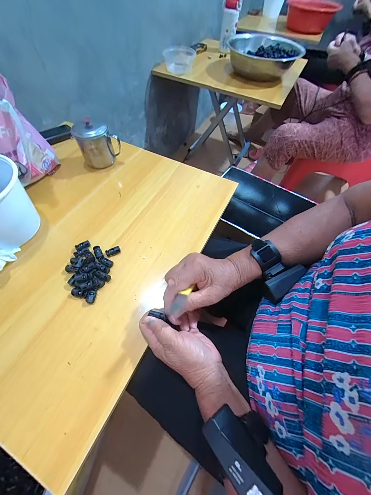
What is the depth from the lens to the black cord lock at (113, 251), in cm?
38.0
